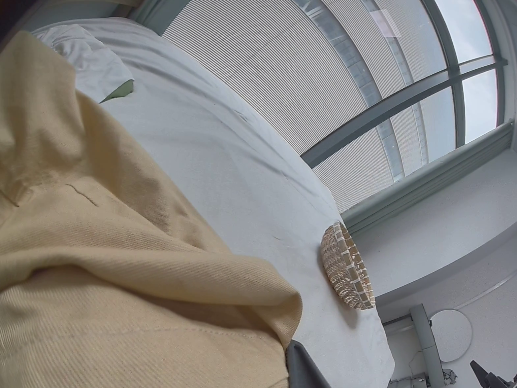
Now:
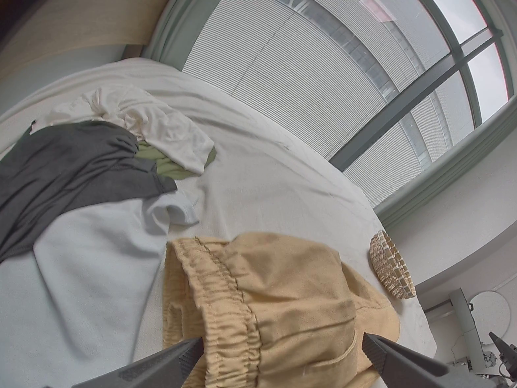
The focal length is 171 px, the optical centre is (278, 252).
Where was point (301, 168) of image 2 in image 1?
[253, 140]
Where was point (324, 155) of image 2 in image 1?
[296, 149]
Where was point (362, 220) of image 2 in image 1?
[321, 215]
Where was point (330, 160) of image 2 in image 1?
[301, 155]
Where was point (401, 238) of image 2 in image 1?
[365, 247]
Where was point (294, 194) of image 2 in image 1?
[223, 152]
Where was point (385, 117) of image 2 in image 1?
[365, 118]
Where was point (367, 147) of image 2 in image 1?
[341, 147]
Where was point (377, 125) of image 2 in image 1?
[355, 125]
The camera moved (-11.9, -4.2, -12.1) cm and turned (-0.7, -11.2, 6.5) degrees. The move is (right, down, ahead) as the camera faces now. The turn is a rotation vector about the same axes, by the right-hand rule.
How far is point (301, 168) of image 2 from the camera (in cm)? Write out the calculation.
In image 1: (253, 140)
Lens distortion: too large to triangulate
Depth by eye ≈ 63.0 cm
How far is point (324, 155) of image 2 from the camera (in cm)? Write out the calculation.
In image 1: (296, 149)
Lens distortion: too large to triangulate
Depth by eye ≈ 131.8 cm
